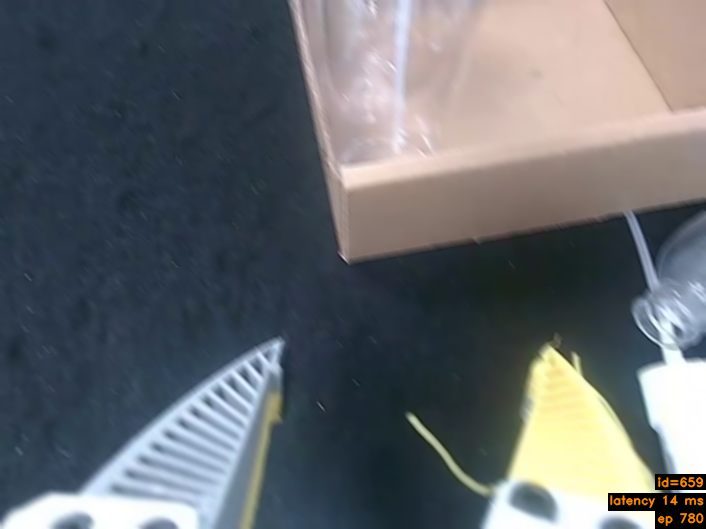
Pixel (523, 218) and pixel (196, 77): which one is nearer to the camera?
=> pixel (523, 218)
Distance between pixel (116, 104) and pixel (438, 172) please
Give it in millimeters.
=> 154
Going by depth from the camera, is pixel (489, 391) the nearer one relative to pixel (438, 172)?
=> No.
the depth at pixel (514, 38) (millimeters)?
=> 234
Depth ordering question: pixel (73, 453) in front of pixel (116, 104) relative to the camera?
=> Yes.
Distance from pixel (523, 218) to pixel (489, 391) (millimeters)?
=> 62
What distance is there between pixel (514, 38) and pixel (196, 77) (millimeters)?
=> 147
